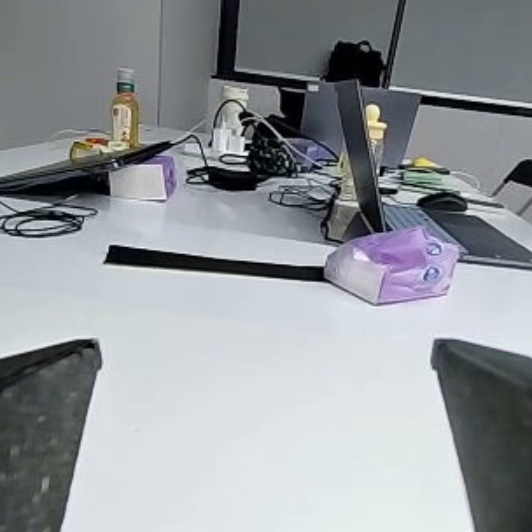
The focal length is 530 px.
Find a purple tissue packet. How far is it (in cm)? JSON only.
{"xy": [391, 266], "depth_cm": 58.1}
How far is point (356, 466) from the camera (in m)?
0.326
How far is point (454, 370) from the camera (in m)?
0.093
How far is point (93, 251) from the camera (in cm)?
62.9
